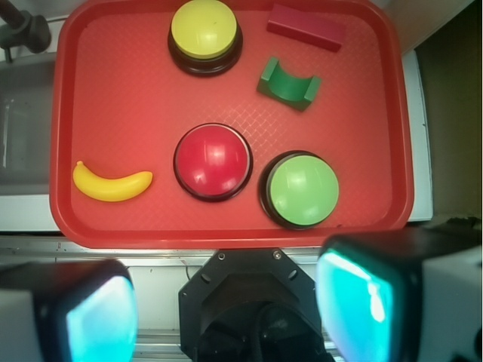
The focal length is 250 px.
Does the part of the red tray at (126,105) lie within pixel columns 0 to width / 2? yes
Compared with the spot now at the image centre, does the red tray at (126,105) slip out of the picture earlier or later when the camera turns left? later
